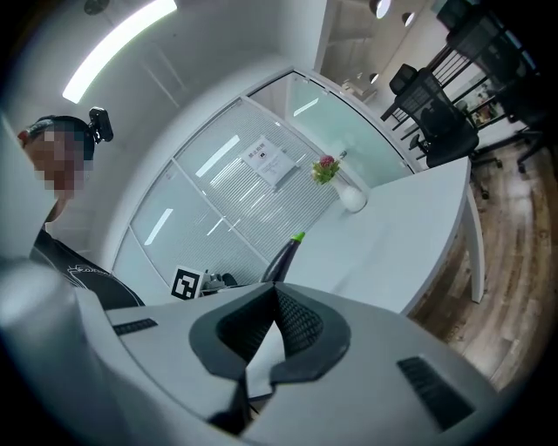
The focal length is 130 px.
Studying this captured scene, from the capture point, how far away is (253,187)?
4.110 feet

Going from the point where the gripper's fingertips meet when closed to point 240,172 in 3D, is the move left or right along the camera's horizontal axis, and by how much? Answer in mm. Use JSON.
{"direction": "left", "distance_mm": 379}

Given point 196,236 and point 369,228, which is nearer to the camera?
point 369,228

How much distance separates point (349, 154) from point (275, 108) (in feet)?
3.536

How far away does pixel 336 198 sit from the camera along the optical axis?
4.072 feet

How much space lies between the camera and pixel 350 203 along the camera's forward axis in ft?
1.932

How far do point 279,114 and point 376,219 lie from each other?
161.6 centimetres

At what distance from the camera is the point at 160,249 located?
125.0 centimetres

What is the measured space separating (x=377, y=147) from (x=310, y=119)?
0.959m

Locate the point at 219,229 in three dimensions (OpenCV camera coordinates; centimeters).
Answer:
(-59.1, 9.7, 124.7)

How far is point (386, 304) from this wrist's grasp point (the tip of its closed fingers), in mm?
242

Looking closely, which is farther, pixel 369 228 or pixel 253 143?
pixel 253 143

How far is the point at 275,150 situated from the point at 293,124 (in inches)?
18.11

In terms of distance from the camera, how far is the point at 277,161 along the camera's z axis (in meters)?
1.253

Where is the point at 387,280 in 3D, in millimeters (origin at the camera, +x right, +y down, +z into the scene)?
(230, 127, 216)

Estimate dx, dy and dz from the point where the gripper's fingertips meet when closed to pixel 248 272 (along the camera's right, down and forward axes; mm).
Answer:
(-293, 465, 1125)

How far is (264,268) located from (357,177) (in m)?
1.540

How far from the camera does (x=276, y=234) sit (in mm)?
1235

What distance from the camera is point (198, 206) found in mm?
1258

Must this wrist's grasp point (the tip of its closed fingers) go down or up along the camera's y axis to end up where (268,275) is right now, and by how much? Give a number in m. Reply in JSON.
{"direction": "down", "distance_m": 0.056}

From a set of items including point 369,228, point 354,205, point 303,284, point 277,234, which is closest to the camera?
point 369,228

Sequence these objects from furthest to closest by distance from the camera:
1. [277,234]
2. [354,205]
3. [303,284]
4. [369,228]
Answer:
[277,234] → [354,205] → [303,284] → [369,228]

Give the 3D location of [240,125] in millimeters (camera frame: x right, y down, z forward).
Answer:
(-436, -1085, 1282)

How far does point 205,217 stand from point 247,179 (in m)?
0.583

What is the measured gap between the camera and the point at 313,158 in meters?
1.261

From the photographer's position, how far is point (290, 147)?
1.265m
